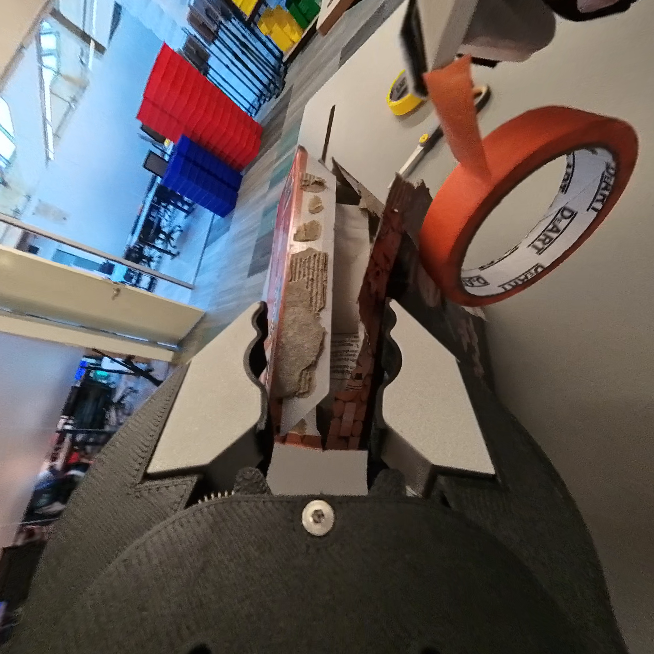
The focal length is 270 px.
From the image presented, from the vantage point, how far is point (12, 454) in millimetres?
2820

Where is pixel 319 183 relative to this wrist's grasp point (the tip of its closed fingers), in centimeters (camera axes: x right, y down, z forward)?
(-0.4, -7.7, 2.2)

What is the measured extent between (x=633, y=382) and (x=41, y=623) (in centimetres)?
36.5

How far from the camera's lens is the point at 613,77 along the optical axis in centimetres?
31.2

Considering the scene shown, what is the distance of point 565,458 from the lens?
254 mm

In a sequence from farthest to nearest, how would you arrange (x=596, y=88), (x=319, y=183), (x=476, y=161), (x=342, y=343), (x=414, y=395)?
(x=596, y=88) → (x=319, y=183) → (x=342, y=343) → (x=476, y=161) → (x=414, y=395)

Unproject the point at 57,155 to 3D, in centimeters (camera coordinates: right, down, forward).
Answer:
(-316.6, -200.8, 321.8)

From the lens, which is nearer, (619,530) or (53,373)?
(619,530)

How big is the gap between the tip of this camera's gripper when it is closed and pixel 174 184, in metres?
4.248

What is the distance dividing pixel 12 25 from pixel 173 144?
1.683m

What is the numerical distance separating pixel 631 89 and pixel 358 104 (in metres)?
0.572

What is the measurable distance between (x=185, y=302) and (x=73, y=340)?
151.9cm

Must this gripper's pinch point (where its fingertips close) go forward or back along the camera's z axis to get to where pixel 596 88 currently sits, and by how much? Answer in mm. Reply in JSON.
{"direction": "forward", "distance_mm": 169}

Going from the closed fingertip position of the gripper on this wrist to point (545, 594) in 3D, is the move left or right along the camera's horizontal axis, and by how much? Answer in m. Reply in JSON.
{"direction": "right", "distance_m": 0.034}

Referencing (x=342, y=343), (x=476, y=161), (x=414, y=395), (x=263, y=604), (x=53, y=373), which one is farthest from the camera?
(x=53, y=373)

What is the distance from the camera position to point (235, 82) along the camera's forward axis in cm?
418.9

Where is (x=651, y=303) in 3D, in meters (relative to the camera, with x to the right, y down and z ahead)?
(0.286, -0.021, 0.242)

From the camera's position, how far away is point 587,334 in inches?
10.54

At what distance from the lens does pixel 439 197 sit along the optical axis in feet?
0.418

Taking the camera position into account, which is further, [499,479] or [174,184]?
[174,184]

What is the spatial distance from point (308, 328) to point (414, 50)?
4.24 inches

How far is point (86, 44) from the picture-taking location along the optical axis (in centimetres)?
357.5

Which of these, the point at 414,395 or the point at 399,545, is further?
the point at 414,395

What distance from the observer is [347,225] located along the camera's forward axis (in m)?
0.180

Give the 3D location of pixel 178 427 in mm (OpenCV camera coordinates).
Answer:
(-39, 26, 71)

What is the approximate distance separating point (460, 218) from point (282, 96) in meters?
4.759

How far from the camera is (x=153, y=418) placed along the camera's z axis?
0.074 m
